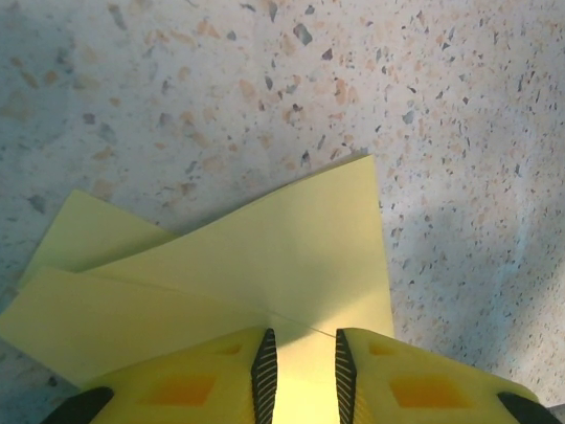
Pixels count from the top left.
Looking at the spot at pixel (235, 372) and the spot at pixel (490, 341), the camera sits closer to the spot at pixel (235, 372).
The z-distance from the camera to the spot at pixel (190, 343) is eight centimetres.
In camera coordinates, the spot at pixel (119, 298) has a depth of seven centimetres.
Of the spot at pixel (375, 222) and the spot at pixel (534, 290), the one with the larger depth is the spot at pixel (534, 290).
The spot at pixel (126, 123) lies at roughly seven centimetres from the camera.
